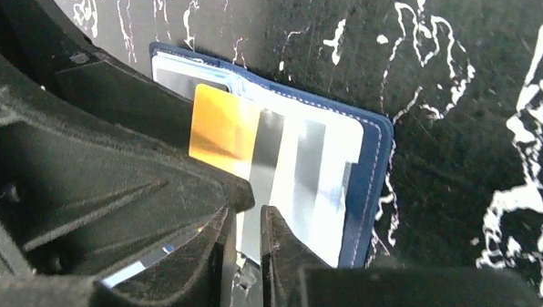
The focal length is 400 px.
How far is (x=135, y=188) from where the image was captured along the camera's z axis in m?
0.14

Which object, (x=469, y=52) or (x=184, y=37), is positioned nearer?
(x=469, y=52)

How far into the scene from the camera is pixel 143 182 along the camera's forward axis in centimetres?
13.7

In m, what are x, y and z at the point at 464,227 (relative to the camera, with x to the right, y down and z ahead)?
(0.065, 0.025, 0.132)

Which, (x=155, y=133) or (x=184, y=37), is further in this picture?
(x=184, y=37)

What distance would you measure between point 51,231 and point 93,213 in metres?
0.01

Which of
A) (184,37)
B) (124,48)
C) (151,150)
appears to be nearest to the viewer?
(151,150)

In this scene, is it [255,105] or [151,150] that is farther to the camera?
[255,105]

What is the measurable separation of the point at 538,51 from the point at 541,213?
1.80 inches

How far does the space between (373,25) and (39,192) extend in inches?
4.93

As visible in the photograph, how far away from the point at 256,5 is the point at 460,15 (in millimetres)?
89

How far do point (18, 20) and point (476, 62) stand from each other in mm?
172

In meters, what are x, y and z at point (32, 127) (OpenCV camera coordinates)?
(-0.072, -0.008, 0.118)

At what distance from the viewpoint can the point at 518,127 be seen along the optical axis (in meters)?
0.11

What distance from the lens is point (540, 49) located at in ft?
0.34

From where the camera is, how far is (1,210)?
0.381 feet

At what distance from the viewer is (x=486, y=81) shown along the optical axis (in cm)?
11.5

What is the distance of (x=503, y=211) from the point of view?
12.2 centimetres

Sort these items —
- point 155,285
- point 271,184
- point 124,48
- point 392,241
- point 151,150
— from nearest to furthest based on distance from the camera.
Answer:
point 155,285, point 151,150, point 392,241, point 271,184, point 124,48

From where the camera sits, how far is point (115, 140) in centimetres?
12.4

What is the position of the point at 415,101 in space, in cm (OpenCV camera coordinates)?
(4.8, -1.7, 13.3)

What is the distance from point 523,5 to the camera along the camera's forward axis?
10.4 centimetres

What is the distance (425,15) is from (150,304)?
0.12m
